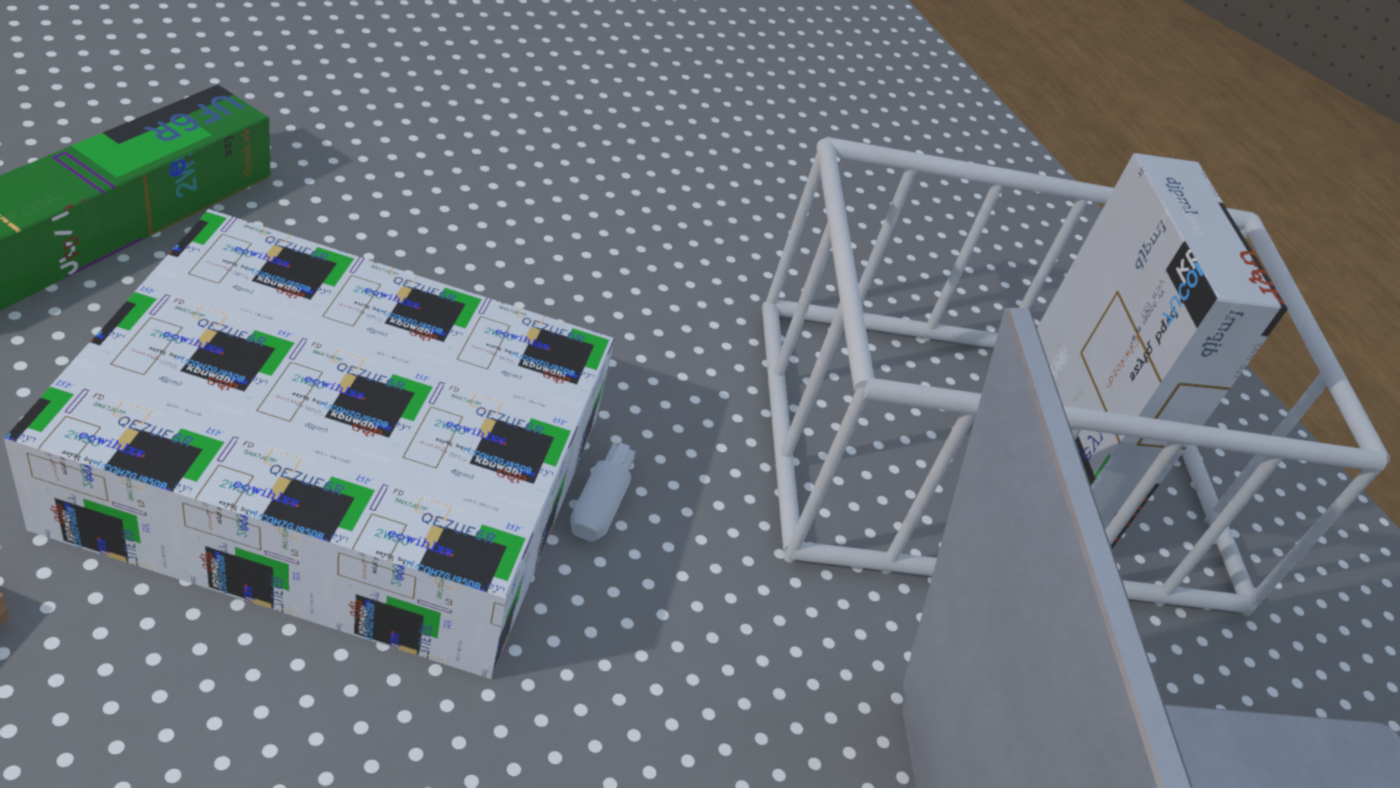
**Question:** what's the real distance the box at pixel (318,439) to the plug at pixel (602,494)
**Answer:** about 13.4 cm

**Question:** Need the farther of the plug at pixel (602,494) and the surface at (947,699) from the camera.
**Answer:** the plug at pixel (602,494)

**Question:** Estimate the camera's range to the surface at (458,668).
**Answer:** about 51.6 cm

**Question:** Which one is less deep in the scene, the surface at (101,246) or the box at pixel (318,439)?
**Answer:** the box at pixel (318,439)

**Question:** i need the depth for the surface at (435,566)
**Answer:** about 47.9 cm

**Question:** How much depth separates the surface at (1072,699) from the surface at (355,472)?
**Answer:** about 16.6 cm

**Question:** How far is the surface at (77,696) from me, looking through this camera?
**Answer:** about 47.4 cm

